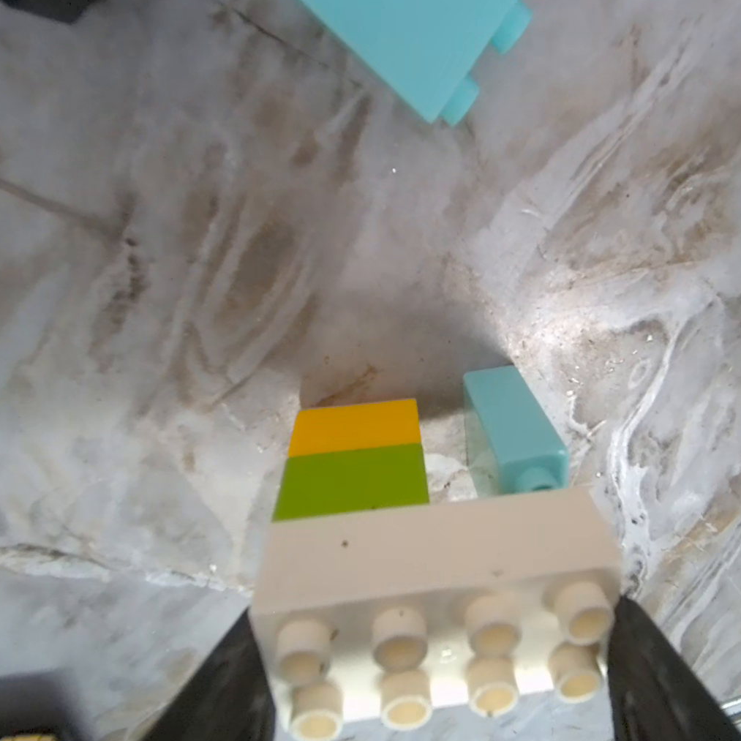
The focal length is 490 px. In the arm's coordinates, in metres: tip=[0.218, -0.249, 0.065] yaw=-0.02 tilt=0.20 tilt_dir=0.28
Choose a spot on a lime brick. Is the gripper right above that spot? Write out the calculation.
Lime brick: at (352, 480)
Spot straight below the gripper: (443, 626)
Offset right in the picture ≈ -0.015 m
Offset up in the picture ≈ 0.019 m
Picture right, in the arm's axes = (cos(yaw), sin(yaw)) = (cos(-0.02), sin(-0.02)) = (1.000, -0.020)
Picture up, in the arm's axes = (-sin(yaw), cos(yaw)) = (0.020, 1.000)
Move = offset right · picture right + offset up · picture up = -0.015 · (1.000, -0.020) + 0.019 · (0.020, 1.000) = (-0.015, 0.019) m
Target = tip + move = (0.218, -0.249) + (-0.015, 0.019) = (0.203, -0.230) m
Distance to move = √((-0.015)² + 0.019²) = 0.024 m
Lined up (within 0.02 m)? 0.024 ≥ 0.02, so no
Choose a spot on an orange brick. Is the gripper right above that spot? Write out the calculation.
Orange brick: at (355, 426)
Spot straight below the gripper: (443, 626)
Offset right in the picture ≈ -0.013 m
Offset up in the picture ≈ 0.020 m
Picture right, in the arm's axes = (cos(yaw), sin(yaw)) = (cos(-0.02), sin(-0.02)) = (1.000, -0.020)
Picture up, in the arm's axes = (-sin(yaw), cos(yaw)) = (0.020, 1.000)
Move = offset right · picture right + offset up · picture up = -0.013 · (1.000, -0.020) + 0.020 · (0.020, 1.000) = (-0.013, 0.020) m
Target = tip + move = (0.218, -0.249) + (-0.013, 0.020) = (0.205, -0.229) m
Distance to move = √((-0.013)² + 0.020²) = 0.024 m
Lined up (within 0.02 m)? 0.024 ≥ 0.02, so no
